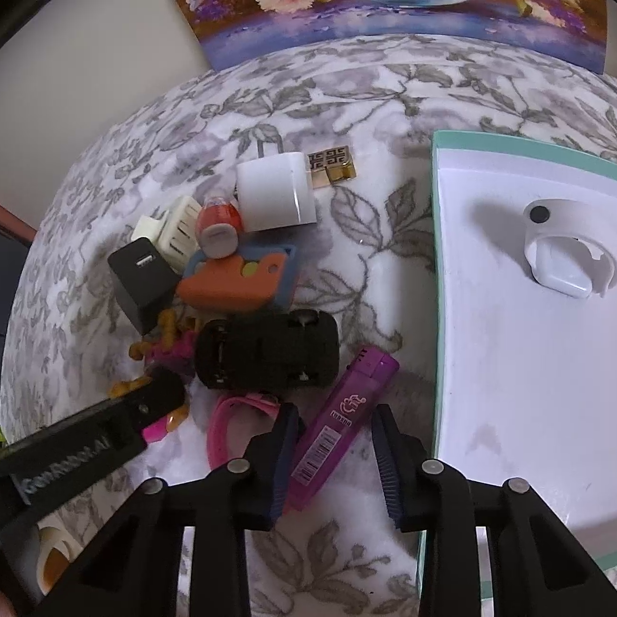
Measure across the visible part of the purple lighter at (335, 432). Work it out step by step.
Actual size: about 1.9 cm
Endpoints: (314, 418), (351, 443)
Size in pixels = sqrt((351 - 314)^2 + (443 - 418)^2) = 45 px
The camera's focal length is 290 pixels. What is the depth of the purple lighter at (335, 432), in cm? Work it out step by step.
Distance from the camera = focal length * actual size / size in pixels = 290 * 1.9 / 45 = 12.2 cm
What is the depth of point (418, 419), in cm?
12.9
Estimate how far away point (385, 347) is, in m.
0.140
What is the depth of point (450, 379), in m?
0.127
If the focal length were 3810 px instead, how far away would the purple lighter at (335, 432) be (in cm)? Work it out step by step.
Distance from the camera = focal length * actual size / size in pixels = 3810 * 1.9 / 45 = 160.9 cm
